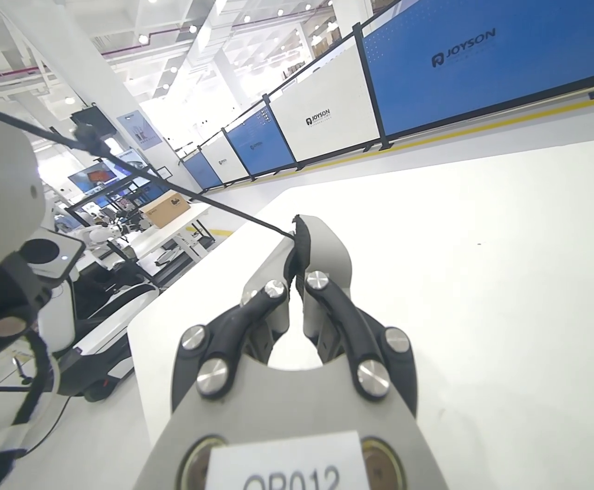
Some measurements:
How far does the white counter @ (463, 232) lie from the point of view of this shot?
26.1 cm.
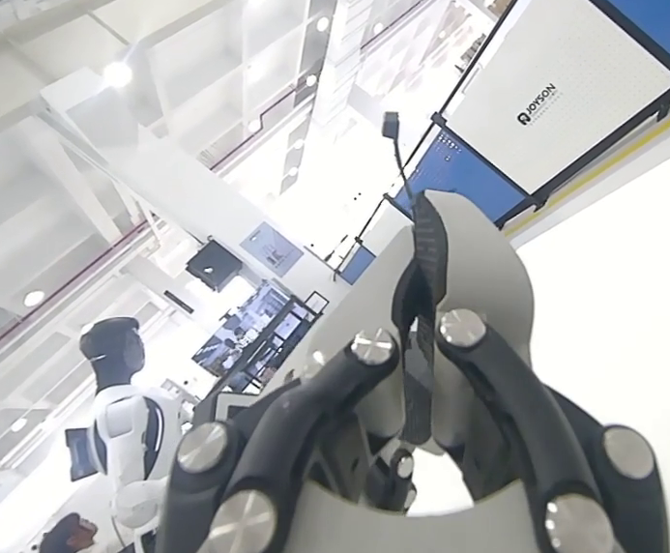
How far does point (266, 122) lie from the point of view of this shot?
746.3 cm.
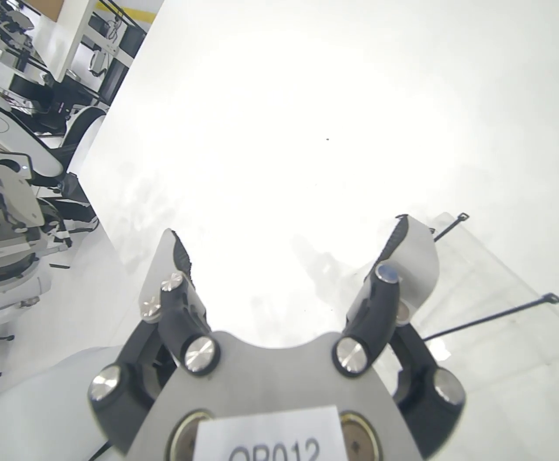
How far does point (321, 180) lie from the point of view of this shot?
21.9 cm.
